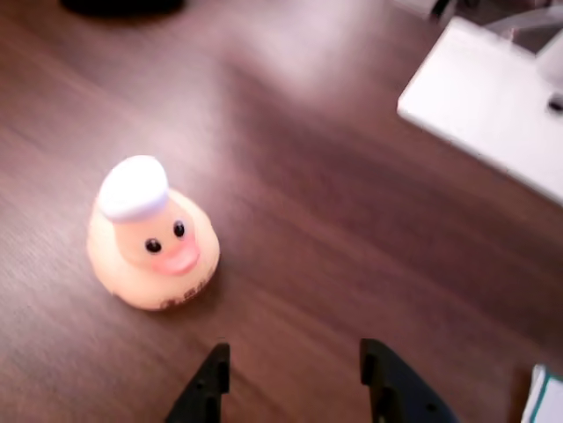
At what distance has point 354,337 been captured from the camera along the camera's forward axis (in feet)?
0.746

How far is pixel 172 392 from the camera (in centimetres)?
20.3

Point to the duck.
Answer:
(151, 239)

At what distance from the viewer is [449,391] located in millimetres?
218

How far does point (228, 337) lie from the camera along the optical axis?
8.61 inches
